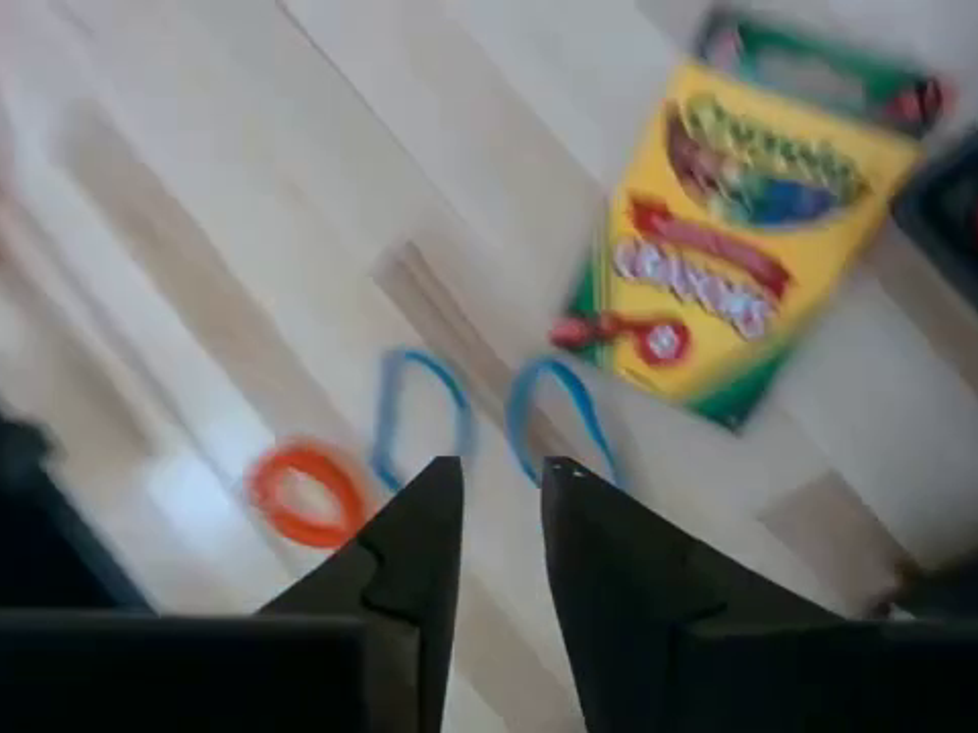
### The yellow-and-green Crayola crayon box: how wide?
7.0 cm

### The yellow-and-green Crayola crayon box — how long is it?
11.6 cm

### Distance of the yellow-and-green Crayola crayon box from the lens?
19.0 cm

